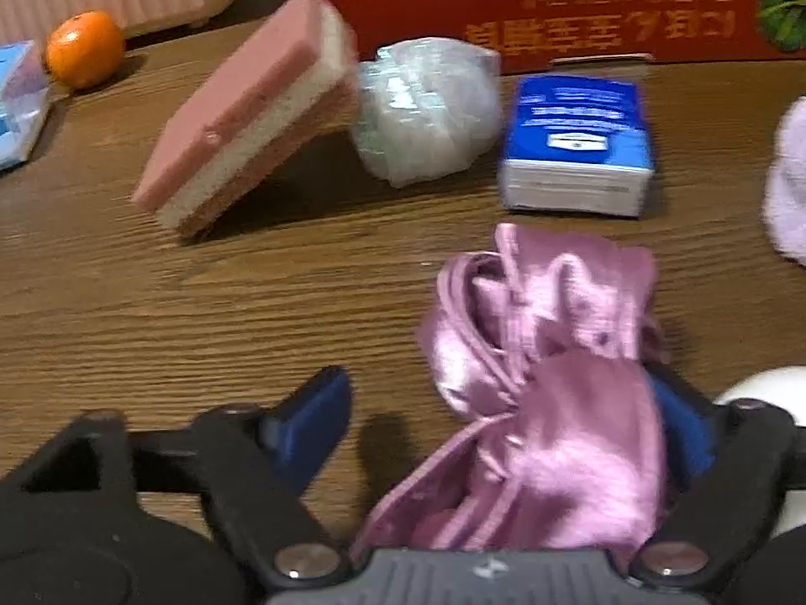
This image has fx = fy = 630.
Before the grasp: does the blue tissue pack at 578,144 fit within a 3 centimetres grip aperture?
No
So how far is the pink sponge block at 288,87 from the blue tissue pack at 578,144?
The actual distance between the pink sponge block at 288,87 and the blue tissue pack at 578,144 is close to 10.7 centimetres.
